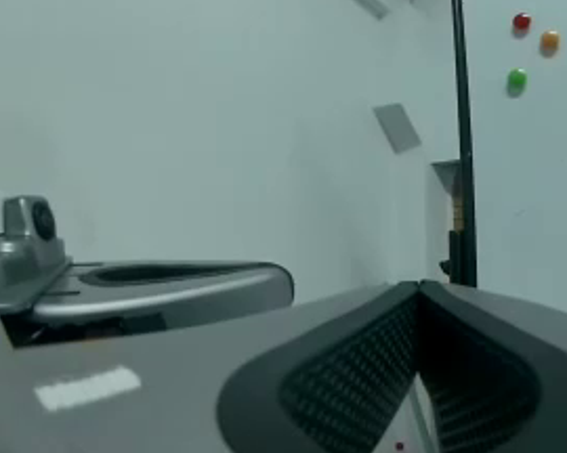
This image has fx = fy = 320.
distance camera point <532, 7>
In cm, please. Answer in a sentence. The camera is separated from point <532, 7> by 29.6cm.
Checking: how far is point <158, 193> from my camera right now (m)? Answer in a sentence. The z-distance from the camera to point <158, 193> is 0.812m.
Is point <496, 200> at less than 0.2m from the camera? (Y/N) N.
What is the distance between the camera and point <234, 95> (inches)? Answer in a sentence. Measured from the camera, point <234, 95> is 35.3in away.
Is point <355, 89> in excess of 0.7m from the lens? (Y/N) Y.
